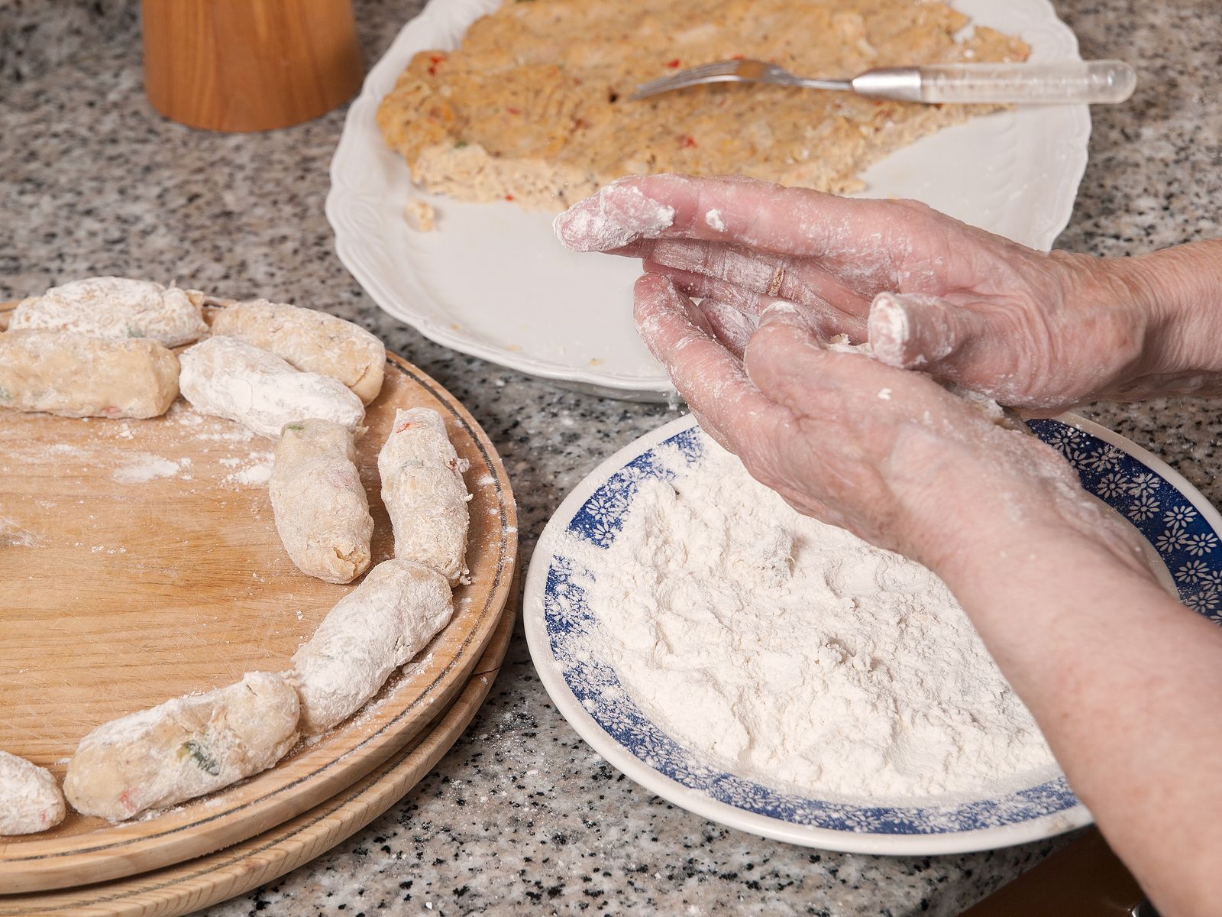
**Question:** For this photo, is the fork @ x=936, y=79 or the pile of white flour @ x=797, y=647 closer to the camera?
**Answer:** The pile of white flour.

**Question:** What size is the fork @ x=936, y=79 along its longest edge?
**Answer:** Somewhere around 20.6 centimeters.

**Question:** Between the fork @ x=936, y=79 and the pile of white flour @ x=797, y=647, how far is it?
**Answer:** About 33.4 centimeters, straight-line.

